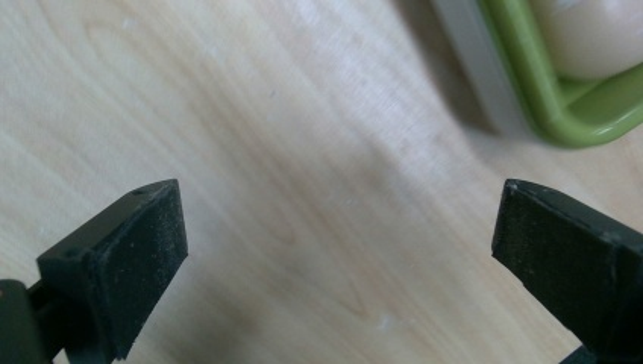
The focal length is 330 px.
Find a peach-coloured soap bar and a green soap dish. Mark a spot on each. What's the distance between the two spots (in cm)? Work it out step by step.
Peach-coloured soap bar: pixel (590, 28), depth ≈ 10.0 cm
Green soap dish: pixel (580, 112), depth ≈ 10.9 cm
Gap in the image plane ≈ 2.5 cm
Depth gap = 10.9 - 10.0 = 0.9 cm
Distance = √(gap in the image plane² + depth gap²) = √(2.5² + 0.9²) = 2.7 cm
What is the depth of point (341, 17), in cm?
11.9
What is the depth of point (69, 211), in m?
0.120
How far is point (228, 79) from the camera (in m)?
0.118
